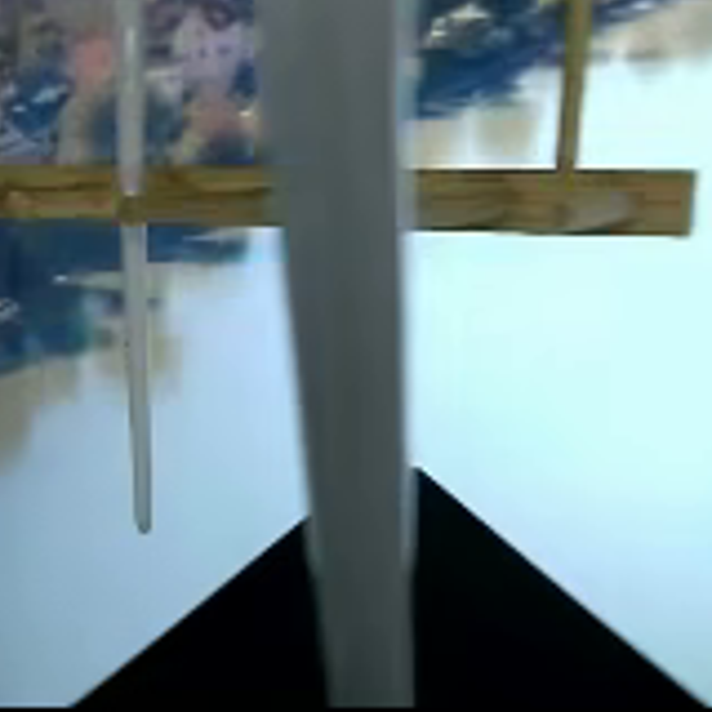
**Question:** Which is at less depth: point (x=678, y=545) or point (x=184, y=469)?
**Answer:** Point (x=678, y=545).

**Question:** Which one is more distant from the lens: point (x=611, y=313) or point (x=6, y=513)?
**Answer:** Point (x=6, y=513).

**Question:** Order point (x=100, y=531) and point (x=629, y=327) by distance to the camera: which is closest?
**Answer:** Point (x=629, y=327).

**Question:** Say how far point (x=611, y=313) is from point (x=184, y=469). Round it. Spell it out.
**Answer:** Eighteen centimetres.

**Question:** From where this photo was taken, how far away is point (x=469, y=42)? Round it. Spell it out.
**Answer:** Thirty-five centimetres.

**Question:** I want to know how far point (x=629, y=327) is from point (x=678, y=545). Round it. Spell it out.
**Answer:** Seven centimetres.

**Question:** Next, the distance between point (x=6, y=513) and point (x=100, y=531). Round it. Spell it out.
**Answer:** Five centimetres.

